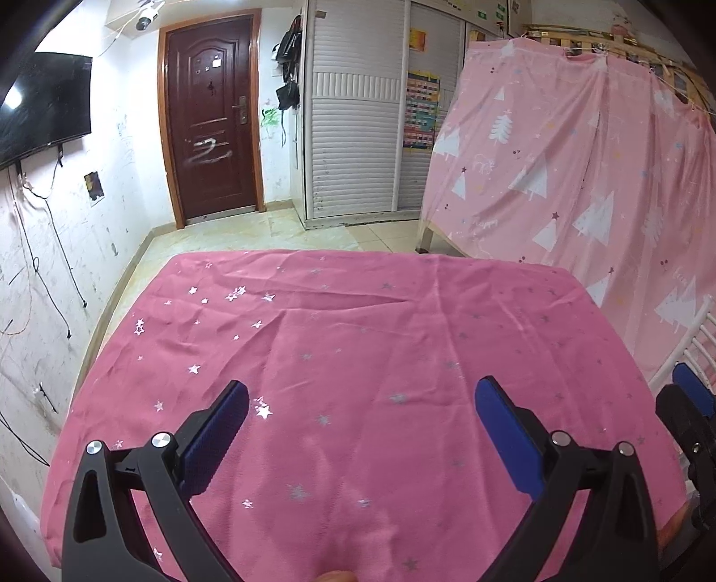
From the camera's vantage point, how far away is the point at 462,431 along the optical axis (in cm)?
15.8

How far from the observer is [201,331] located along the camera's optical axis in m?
0.215

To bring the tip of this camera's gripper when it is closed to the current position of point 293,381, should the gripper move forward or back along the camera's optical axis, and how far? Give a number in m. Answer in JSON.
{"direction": "forward", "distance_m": 0.055}

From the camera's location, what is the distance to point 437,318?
0.244 metres

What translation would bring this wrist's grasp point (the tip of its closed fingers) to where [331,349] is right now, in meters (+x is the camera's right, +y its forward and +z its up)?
(-0.021, 0.081, 0.000)

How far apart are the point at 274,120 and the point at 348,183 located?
0.930 m

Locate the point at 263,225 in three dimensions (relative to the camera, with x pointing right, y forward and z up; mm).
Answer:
(-820, 2181, 679)

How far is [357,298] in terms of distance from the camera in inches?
10.26

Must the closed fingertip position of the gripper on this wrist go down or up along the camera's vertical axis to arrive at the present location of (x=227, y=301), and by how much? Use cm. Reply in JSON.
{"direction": "up", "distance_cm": 3.9}

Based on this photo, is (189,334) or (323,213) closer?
(189,334)

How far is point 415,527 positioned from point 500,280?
0.279 meters

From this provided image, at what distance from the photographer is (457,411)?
0.171 metres

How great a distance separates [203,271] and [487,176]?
138.8 centimetres

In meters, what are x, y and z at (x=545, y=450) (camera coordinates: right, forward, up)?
(0.056, 0.060, -0.044)

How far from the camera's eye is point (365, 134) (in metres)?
1.763

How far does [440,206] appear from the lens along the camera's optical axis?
5.109ft

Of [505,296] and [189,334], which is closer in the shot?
[189,334]

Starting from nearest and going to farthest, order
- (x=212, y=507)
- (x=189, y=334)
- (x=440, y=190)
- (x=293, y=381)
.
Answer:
(x=212, y=507) → (x=293, y=381) → (x=189, y=334) → (x=440, y=190)

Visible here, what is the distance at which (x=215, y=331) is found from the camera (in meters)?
0.216

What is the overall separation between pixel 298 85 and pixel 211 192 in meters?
1.318

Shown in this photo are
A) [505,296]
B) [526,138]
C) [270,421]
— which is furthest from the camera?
[526,138]

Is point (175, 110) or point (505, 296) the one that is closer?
point (505, 296)

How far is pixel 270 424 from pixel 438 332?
15.4cm

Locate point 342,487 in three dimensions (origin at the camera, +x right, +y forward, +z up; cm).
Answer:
(-1.0, 12.9, -10.2)

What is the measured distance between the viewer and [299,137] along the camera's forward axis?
1.678 m

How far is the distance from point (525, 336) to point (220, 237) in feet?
7.448

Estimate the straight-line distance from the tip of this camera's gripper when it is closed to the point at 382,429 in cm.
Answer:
5.5
